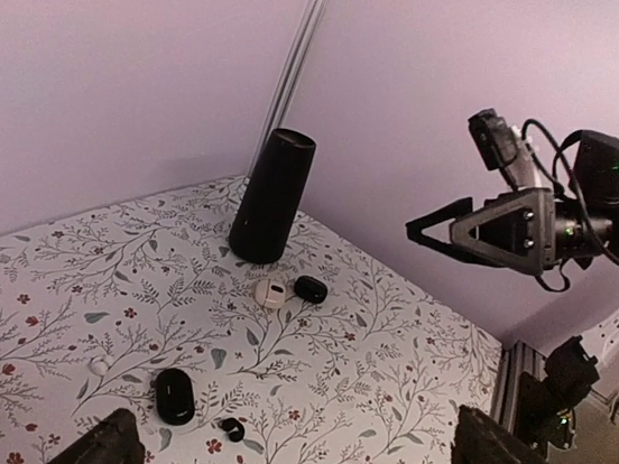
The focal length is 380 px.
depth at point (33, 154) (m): 0.434
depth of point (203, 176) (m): 0.796
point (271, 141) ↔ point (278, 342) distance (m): 0.284
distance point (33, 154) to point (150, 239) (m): 0.231
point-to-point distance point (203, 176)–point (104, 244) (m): 0.320
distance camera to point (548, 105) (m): 0.584
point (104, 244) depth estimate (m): 0.519
